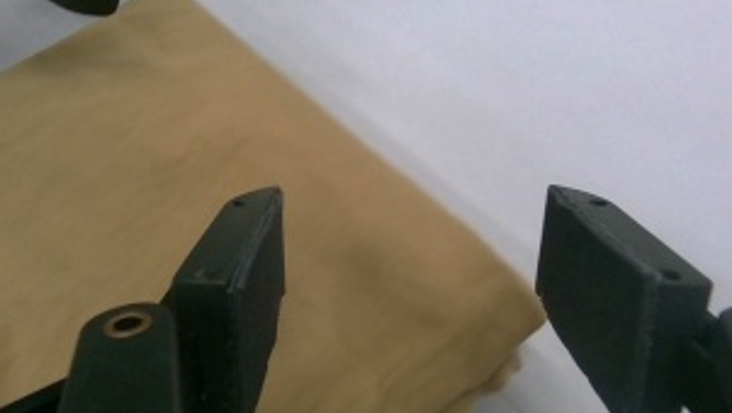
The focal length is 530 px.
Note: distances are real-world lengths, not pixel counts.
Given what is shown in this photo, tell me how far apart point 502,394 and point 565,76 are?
0.113 m

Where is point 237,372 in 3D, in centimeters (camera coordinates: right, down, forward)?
(-1.7, 2.2, 6.9)

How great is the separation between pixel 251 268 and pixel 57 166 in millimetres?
124

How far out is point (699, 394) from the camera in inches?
2.63

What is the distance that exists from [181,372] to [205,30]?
16.1cm

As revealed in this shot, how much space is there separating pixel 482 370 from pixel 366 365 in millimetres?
27

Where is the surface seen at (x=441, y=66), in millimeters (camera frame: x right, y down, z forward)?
(28, -52, 197)

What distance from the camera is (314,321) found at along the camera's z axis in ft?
0.408

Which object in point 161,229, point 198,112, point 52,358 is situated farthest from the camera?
point 198,112

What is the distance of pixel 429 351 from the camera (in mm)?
123

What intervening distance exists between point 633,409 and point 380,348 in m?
0.062

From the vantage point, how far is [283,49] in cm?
21.7

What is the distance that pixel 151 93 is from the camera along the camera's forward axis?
0.577ft

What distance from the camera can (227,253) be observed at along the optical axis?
7.4 cm

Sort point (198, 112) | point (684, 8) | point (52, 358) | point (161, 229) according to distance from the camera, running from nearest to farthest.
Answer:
1. point (52, 358)
2. point (161, 229)
3. point (198, 112)
4. point (684, 8)

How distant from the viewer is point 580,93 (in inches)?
7.16

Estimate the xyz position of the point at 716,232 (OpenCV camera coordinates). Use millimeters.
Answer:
(99, 7, 148)

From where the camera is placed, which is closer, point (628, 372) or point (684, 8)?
point (628, 372)

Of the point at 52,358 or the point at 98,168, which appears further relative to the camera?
the point at 98,168

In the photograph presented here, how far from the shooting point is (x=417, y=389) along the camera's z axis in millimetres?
121

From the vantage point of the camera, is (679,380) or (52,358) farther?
(52,358)

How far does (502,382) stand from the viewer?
13.5 centimetres

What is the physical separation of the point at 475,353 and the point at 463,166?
68mm
